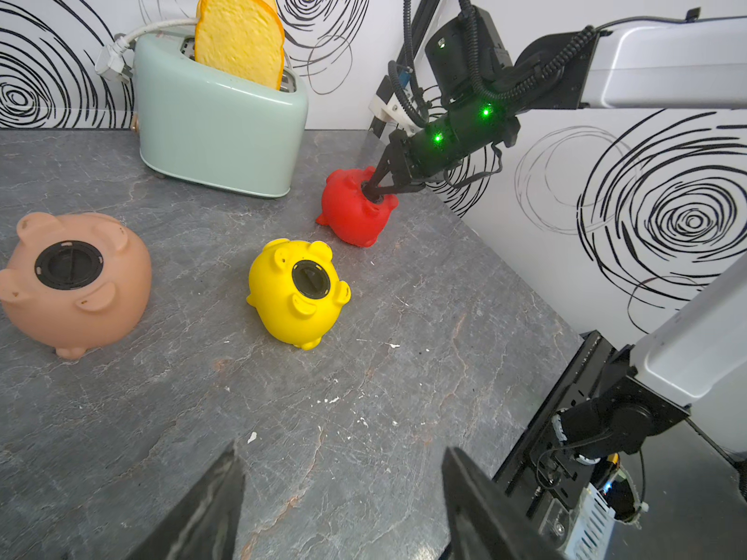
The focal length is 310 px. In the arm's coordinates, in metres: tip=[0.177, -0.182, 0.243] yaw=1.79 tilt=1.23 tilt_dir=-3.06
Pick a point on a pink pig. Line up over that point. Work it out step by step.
Pink pig: pixel (81, 311)
Going straight down, the gripper lands at: (240, 540)
Offset right in the picture ≈ -0.160 m
Offset up in the picture ≈ 0.125 m
Picture right, in the arm's axes = (cos(yaw), sin(yaw)) = (cos(1.79), sin(1.79)) = (-0.217, 0.976)
Picture up, in the arm's axes = (-sin(yaw), cos(yaw)) = (-0.976, -0.217)
Move = offset right × picture right + offset up × picture up = -0.160 × (-0.217, 0.976) + 0.125 × (-0.976, -0.217) = (-0.087, -0.183) m
Goal = tip + move = (0.177, -0.182) + (-0.087, -0.183) = (0.090, -0.365) m
Length of the move = √((-0.087)² + (-0.183)²) = 0.203 m
Lined up before moving (within 0.02 m)? 0.203 ≥ 0.02, so no
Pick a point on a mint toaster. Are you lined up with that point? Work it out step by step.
Mint toaster: pixel (221, 122)
Going straight down, the gripper lands at: (240, 540)
Offset right in the picture ≈ -0.124 m
Offset up in the picture ≈ 0.409 m
Picture right, in the arm's axes = (cos(yaw), sin(yaw)) = (cos(1.79), sin(1.79)) = (-0.217, 0.976)
Picture up, in the arm's axes = (-sin(yaw), cos(yaw)) = (-0.976, -0.217)
Move = offset right × picture right + offset up × picture up = -0.124 × (-0.217, 0.976) + 0.409 × (-0.976, -0.217) = (-0.372, -0.210) m
Goal = tip + move = (0.177, -0.182) + (-0.372, -0.210) = (-0.195, -0.392) m
Length of the move = √((-0.372)² + (-0.210)²) = 0.427 m
Lined up (within 0.02 m)? 0.427 ≥ 0.02, so no
